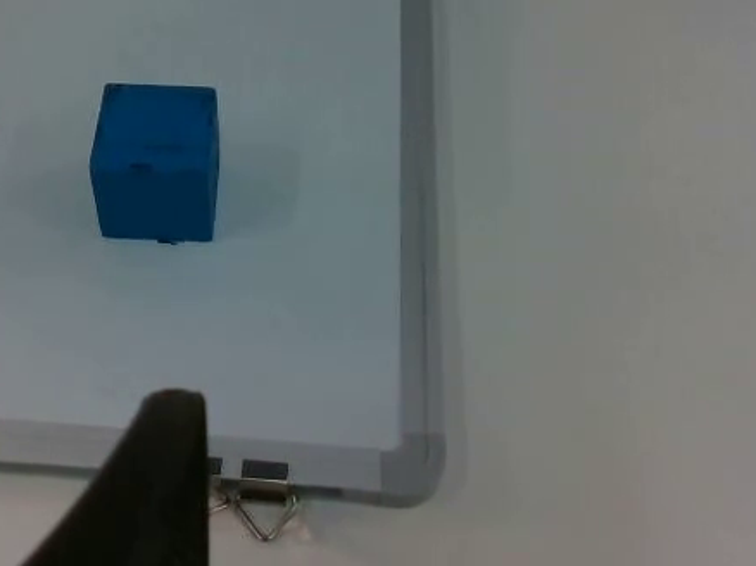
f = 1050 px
Edge to edge, how wide is the blue cube @ [156, 163]? Tell me briefly.
Close to 2.1in.
How far from the camera would you say the metal clip @ [261, 496] is? Tell me briefly.
About 15.6in.
How much distance separates the camera from the blue cube @ [156, 163]? Tell me briefly.
Depth: 16.8in.
